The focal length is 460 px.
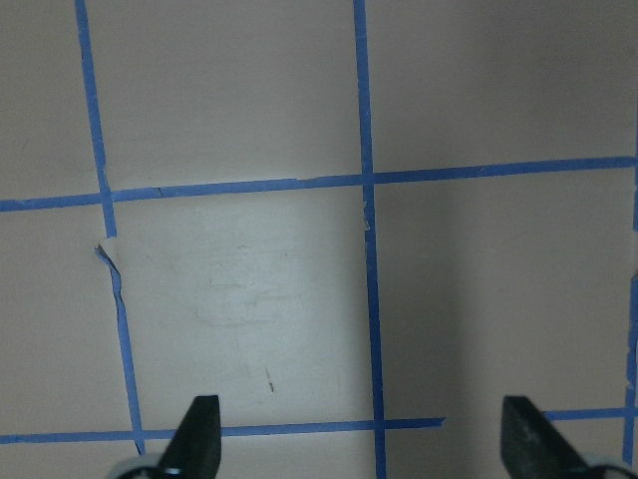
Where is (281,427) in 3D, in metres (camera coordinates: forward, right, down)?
(0.460, -0.040, 0.185)

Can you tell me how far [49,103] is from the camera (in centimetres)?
41.6

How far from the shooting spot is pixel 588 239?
42.0 centimetres

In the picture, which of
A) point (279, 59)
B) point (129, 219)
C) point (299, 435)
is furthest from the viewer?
point (299, 435)

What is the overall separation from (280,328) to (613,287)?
313 mm

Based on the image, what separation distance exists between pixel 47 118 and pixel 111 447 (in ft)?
1.072

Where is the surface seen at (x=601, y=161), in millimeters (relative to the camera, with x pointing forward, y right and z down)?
(409, 248, -71)

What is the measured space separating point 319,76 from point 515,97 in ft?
0.565

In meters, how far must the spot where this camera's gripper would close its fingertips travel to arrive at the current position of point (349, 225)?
0.275

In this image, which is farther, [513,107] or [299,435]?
[299,435]

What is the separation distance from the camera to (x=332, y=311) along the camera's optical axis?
1.441 feet

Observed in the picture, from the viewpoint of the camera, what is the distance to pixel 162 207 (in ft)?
1.405

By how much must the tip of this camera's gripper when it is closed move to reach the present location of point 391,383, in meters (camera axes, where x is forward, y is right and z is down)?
(0.289, 0.055, 0.081)

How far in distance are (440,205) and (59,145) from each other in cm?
35.2

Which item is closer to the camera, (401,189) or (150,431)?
(401,189)

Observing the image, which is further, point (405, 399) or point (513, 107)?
point (405, 399)

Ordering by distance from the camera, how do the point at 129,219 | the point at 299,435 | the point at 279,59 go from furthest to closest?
the point at 299,435, the point at 129,219, the point at 279,59

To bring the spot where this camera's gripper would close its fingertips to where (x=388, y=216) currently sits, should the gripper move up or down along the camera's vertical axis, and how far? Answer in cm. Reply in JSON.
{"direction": "up", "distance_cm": 8.1}

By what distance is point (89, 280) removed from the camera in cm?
44.2

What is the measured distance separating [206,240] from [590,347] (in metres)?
0.376

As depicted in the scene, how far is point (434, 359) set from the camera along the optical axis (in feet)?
1.455

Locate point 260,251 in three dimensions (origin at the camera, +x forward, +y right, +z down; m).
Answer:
(0.432, -0.057, 0.010)

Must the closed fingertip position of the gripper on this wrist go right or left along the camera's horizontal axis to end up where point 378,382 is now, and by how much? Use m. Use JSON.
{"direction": "right", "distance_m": 0.042}

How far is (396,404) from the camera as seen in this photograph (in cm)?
45.2

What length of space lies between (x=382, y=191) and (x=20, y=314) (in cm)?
36.9

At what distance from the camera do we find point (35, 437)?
18.47 inches

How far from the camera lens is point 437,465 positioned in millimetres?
461
